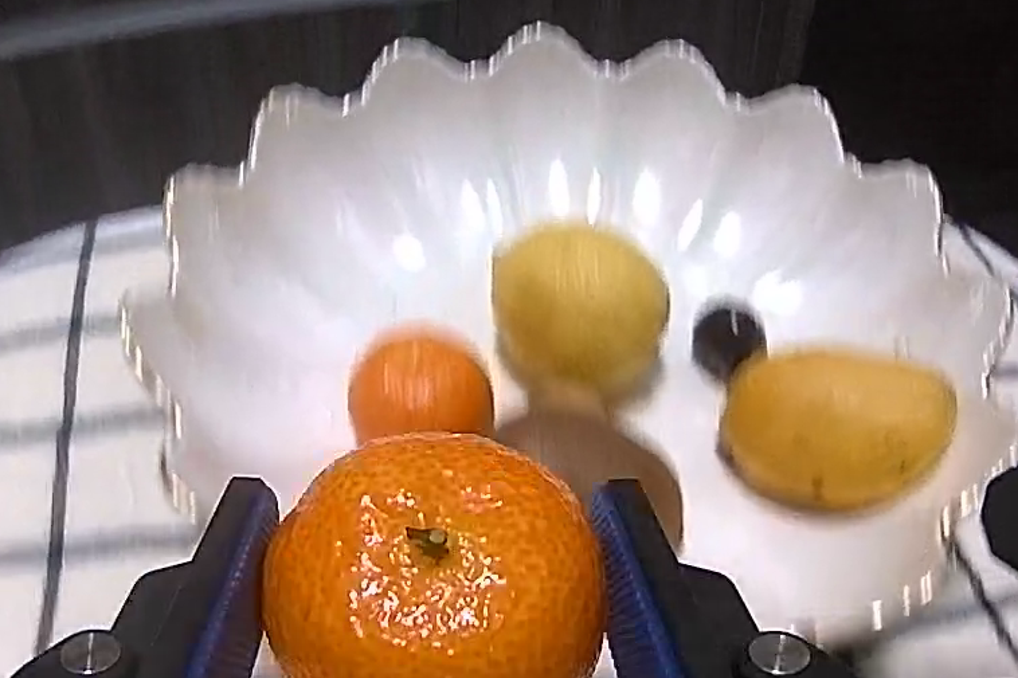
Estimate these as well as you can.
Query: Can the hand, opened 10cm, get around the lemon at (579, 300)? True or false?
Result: true
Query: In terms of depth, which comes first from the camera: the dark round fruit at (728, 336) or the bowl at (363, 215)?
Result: The dark round fruit, by the look of it.
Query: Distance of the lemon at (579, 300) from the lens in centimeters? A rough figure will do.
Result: Looks like 26cm.
